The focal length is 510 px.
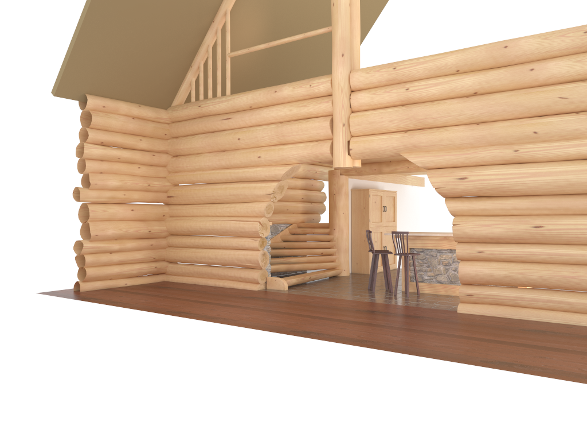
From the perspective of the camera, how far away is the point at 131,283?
1224cm

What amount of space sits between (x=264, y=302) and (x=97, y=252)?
4.41 metres

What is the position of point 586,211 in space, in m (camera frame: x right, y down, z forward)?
(4.40, -0.13, 7.65)

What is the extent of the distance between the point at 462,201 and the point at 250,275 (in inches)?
196

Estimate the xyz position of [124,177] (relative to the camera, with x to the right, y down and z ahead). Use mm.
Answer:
(-4011, -1011, 12036)

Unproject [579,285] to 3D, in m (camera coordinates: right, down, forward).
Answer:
(4.27, 0.96, 7.58)

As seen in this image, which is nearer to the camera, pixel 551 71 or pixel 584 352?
pixel 584 352

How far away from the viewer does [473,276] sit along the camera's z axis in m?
8.50

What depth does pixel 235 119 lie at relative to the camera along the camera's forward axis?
38.5ft

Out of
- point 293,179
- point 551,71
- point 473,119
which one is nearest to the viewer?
point 551,71

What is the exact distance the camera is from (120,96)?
11.9 metres

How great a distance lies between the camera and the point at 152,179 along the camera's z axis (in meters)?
12.7

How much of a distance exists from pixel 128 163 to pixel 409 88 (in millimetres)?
6816

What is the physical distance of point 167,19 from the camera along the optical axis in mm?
11379

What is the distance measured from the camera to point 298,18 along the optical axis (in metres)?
14.0

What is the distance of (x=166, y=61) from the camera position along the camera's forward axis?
12.1 metres

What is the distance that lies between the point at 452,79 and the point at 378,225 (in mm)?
6487

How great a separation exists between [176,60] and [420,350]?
926cm

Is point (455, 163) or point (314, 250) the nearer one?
point (455, 163)

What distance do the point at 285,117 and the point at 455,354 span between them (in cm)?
655

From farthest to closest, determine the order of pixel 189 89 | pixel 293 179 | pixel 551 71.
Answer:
pixel 293 179 → pixel 189 89 → pixel 551 71

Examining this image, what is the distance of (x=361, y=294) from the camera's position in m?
10.7

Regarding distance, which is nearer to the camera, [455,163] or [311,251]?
[455,163]
